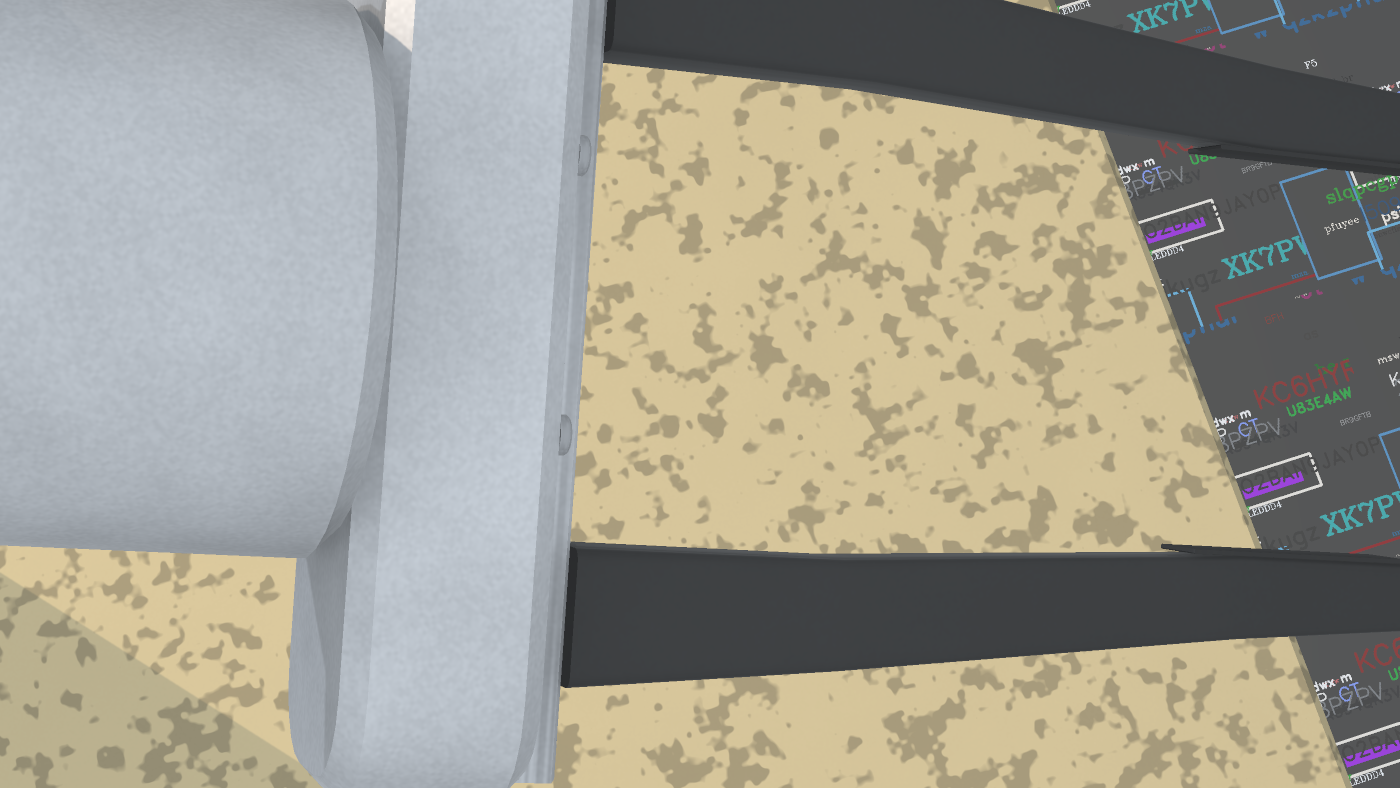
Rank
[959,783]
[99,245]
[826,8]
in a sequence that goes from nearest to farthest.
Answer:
1. [99,245]
2. [826,8]
3. [959,783]

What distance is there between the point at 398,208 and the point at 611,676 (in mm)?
66

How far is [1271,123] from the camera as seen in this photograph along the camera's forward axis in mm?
351

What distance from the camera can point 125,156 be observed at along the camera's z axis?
273 millimetres

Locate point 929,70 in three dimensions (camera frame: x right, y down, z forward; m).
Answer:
(0.030, -0.042, 0.333)

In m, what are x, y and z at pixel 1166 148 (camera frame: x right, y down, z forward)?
(0.268, -0.141, 1.461)

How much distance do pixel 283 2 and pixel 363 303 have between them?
0.041m

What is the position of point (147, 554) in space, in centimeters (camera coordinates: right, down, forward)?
(-12.7, 3.7, 58.6)

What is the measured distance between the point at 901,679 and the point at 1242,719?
7.8 centimetres

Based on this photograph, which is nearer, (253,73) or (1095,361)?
(253,73)

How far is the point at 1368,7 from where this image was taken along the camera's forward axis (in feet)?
4.861

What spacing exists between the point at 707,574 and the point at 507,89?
6.8 cm

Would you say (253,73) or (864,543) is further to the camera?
(864,543)

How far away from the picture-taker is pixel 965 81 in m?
0.335

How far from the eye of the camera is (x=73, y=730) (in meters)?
0.576

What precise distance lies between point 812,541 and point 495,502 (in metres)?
0.291

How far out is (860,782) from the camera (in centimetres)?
57.5

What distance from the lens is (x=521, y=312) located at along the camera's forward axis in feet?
0.990

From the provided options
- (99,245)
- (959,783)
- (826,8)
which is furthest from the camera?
(959,783)

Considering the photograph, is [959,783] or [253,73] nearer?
[253,73]

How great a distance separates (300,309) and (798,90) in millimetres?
347

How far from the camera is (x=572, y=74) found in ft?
0.997

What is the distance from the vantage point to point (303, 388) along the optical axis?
0.281 m
